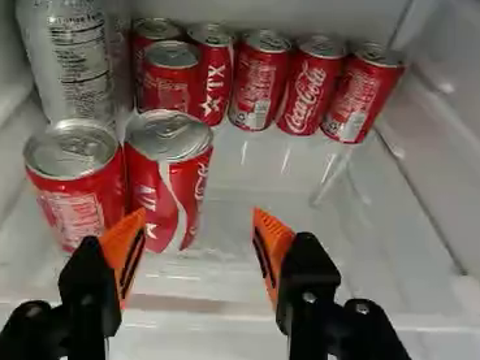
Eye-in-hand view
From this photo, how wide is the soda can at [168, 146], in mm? Approx. 55mm.
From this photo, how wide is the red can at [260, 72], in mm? Approx. 53mm.
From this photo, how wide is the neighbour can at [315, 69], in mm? Approx. 51mm.
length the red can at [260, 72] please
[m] Approx. 0.110m.
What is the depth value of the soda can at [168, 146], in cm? Approx. 20.0cm.
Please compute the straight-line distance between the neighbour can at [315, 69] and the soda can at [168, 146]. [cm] Approx. 20.0cm.
